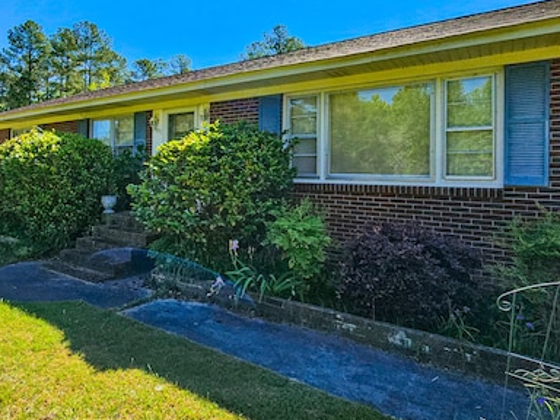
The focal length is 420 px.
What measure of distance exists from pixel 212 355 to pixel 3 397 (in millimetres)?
1794

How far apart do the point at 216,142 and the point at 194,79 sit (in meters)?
2.45

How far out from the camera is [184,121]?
29.9 ft

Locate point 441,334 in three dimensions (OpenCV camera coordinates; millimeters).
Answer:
(1567, 1220, 4694)

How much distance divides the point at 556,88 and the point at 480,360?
327 cm

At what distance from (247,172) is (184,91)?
2.55 m

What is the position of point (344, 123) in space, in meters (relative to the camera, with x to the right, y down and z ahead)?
(0.97, -1.37, 6.72)

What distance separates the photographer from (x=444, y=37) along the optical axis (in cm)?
512

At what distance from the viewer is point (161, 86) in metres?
8.06

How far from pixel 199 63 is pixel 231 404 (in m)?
41.9

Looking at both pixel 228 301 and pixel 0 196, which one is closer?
pixel 228 301

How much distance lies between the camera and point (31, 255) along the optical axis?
304 inches

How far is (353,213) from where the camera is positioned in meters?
6.63

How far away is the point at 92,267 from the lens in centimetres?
690

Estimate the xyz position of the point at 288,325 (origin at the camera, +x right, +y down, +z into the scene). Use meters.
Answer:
(0.06, 1.32, 5.14)

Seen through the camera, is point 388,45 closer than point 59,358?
No

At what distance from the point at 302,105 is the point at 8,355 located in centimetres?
538

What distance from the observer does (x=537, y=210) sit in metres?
5.45

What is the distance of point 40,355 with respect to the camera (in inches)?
152

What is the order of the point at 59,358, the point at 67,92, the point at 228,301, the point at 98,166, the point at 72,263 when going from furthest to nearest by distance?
the point at 67,92
the point at 98,166
the point at 72,263
the point at 228,301
the point at 59,358

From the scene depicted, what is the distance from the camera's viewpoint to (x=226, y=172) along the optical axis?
6199 mm

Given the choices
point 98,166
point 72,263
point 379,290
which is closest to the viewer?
point 379,290

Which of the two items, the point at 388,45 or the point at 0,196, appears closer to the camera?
the point at 388,45
